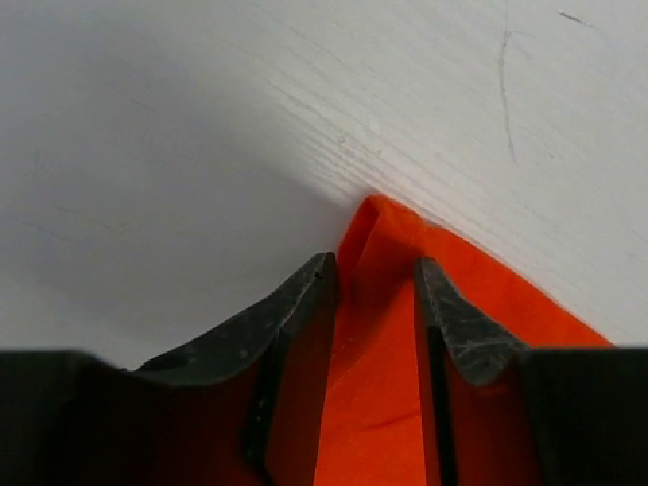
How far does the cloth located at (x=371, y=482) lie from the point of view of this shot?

177 mm

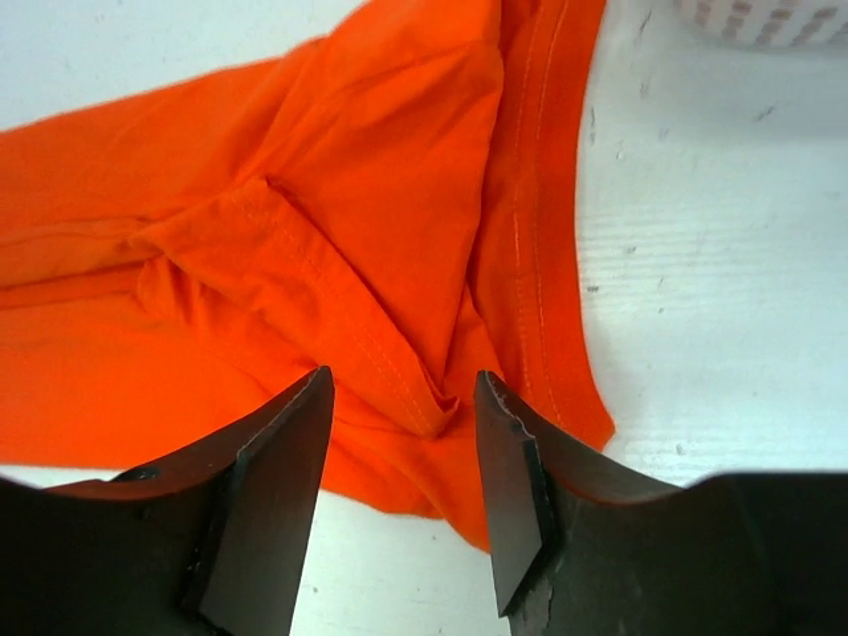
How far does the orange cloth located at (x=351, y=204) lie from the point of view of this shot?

239 mm

